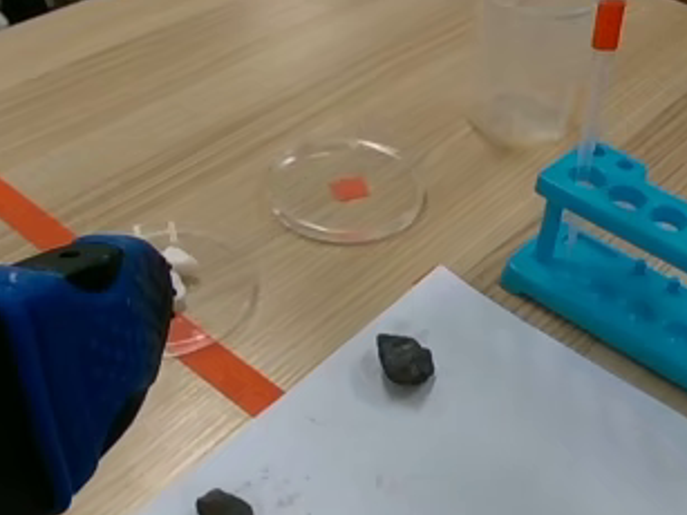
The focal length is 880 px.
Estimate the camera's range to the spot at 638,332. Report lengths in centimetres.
It's 41.0 centimeters away.

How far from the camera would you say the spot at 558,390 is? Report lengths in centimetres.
The camera is 40.3 centimeters from the spot at 558,390.

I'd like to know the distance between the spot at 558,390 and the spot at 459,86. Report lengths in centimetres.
I get 27.5 centimeters.

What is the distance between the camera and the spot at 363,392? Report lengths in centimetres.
Looks like 40.0 centimeters.

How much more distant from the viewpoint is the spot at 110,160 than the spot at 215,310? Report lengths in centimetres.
Roughly 9.2 centimeters farther from the camera.

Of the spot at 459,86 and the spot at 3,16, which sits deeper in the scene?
The spot at 3,16 is further.

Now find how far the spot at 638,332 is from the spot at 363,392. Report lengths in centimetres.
About 13.4 centimeters, straight-line.

